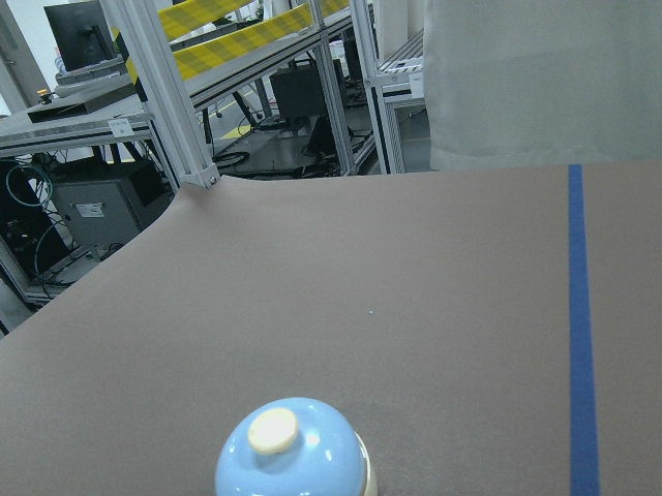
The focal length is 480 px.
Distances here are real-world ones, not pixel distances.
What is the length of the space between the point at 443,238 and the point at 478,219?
3.5 cm

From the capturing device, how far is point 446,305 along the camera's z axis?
0.299 meters

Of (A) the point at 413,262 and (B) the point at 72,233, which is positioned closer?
(A) the point at 413,262

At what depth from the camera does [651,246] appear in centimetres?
30.1

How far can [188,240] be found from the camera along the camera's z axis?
1.528 ft

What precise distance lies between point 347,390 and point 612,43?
871mm

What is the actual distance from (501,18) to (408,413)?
887mm

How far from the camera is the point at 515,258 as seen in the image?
1.061ft

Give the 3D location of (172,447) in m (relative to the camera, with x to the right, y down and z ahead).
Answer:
(-0.083, 0.104, 0.252)

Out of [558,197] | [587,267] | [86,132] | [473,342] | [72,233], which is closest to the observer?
[473,342]

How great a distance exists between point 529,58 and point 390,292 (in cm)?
78.8

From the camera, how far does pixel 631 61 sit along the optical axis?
0.829m

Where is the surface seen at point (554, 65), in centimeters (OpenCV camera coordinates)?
(42.4, -35.0, 90.7)

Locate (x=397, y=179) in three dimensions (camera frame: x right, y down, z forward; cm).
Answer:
(6.6, -7.0, 47.5)

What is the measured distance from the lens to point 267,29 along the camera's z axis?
1893 millimetres

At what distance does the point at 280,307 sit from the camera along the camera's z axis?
339 millimetres

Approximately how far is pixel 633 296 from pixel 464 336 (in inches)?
3.77

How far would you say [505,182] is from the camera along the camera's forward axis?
0.420 m

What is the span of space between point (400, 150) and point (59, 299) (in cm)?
86.8

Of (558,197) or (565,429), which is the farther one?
(558,197)

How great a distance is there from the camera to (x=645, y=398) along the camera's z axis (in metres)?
0.211

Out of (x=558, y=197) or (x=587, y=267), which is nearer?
(x=587, y=267)

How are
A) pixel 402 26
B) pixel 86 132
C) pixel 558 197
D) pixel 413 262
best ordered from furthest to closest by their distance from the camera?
pixel 86 132 → pixel 402 26 → pixel 558 197 → pixel 413 262
